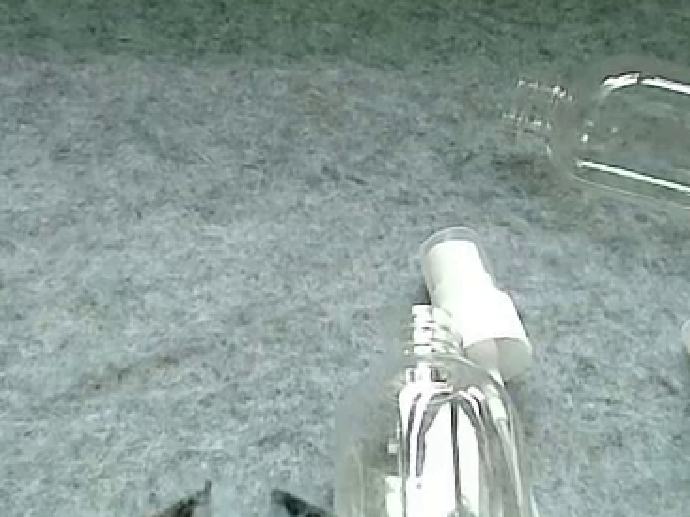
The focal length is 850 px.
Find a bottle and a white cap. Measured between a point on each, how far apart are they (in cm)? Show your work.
Bottle: pixel (649, 130), depth: about 33.1 cm
White cap: pixel (461, 286), depth: about 25.0 cm
Difference in the image plane: about 11.5 cm
Depth difference = 33.1 - 25.0 = 8.1 cm
Total distance = sqrt(difference in the image plane^2 + depth difference^2) = sqrt(11.5^2 + 8.1^2) = 14.1 cm
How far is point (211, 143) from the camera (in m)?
0.297
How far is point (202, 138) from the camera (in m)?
0.298
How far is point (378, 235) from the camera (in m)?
0.278
